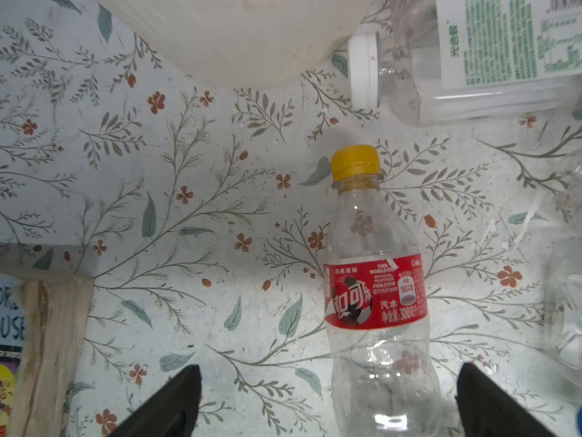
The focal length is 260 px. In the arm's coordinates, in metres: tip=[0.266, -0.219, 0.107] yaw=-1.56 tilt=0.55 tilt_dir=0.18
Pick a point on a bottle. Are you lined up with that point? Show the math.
Bottle: pixel (482, 58)
Where the gripper would land: (341, 313)
Gap right in the picture: about 0.084 m
Gap up in the picture: about 0.143 m
Picture right, in the arm's axes = (cos(yaw), sin(yaw)) = (cos(-1.56), sin(-1.56)) = (0.011, -1.000)
Picture up, in the arm's axes = (-sin(yaw), cos(yaw)) = (1.000, 0.011)
Move = gap right * picture right + gap up * picture up = 0.084 * (0.011, -1.000) + 0.143 * (1.000, 0.011) = (0.144, -0.082) m
Target = tip + move = (0.266, -0.219) + (0.144, -0.082) = (0.410, -0.301) m
Length of the move = sqrt(0.144^2 + (-0.082)^2) = 0.166 m
Lined up (within 0.02 m)? 0.166 >= 0.02, so no
